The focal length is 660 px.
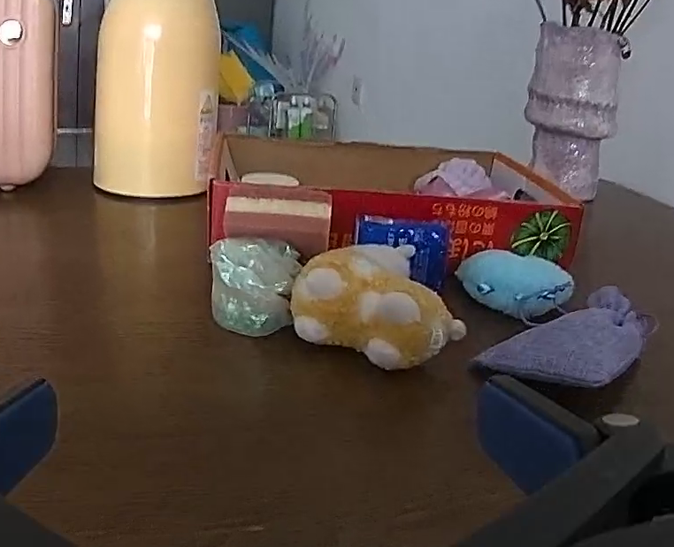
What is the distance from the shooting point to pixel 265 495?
28.7 cm

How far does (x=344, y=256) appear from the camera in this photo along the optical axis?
0.42 m

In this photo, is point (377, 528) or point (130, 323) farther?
point (130, 323)

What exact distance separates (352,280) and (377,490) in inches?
5.65

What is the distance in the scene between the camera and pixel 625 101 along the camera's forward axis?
1040 mm

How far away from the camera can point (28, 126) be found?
2.096 ft

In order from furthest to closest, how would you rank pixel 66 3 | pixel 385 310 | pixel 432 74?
1. pixel 66 3
2. pixel 432 74
3. pixel 385 310

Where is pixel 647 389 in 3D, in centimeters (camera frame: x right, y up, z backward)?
(21.0, -8.0, -40.6)

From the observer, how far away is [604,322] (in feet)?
1.35

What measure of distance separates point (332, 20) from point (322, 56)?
167 mm

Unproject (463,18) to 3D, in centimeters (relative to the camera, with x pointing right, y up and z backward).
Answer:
(32.4, 62.5, -154.2)

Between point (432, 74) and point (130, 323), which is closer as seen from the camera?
point (130, 323)

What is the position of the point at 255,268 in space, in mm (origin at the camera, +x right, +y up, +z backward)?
(-52, 3, -420)

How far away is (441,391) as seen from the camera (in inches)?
15.36

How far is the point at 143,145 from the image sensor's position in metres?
0.68

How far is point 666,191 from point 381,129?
3.929 ft

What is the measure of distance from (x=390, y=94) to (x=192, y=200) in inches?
54.57

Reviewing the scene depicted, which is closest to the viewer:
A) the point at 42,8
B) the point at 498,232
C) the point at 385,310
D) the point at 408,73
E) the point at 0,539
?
the point at 0,539

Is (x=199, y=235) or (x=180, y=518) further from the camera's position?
(x=199, y=235)

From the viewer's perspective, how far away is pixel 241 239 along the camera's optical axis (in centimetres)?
43.4

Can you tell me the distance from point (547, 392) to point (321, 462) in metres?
0.16

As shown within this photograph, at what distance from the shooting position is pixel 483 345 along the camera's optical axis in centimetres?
45.2

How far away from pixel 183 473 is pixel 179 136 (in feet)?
1.54
